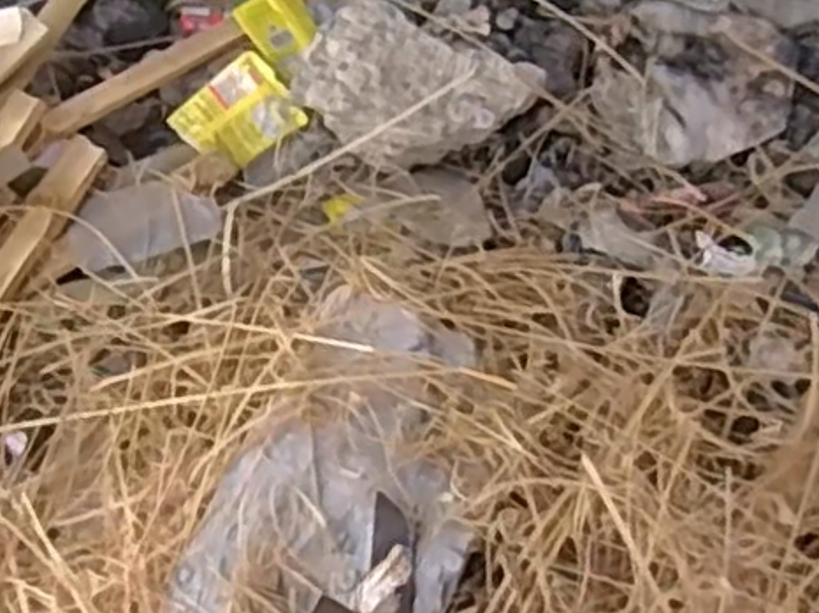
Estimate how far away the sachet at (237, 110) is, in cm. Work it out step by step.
Endpoints: (195, 152), (281, 80)
Real span ≈ 12.0 cm
Span in pixels = √((281 - 195)² + (152 - 80)²) = 112 px
Focal length ≈ 1100 px
Distance from the camera = focal length · real span / span in pixels = 1100 · 12.0 / 112 = 117.9 cm
